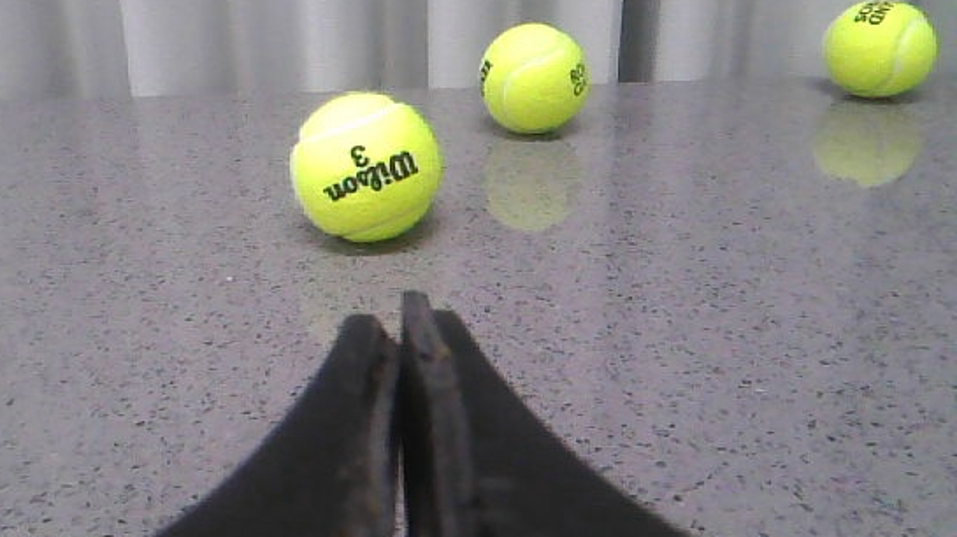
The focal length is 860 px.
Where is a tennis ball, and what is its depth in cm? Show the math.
Position in the image: (366, 160)
Edges: (296, 144), (435, 190)
Size in the image = √((435 - 296)² + (190 - 144)²) = 146 px
Real size ≈ 6.5 cm
Distance from the camera = focal length × real size / size in the image = 860 × 6.5 / 146 = 38.3 cm
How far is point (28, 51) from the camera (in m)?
0.670
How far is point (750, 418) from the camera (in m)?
0.267
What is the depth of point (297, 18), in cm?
65.3
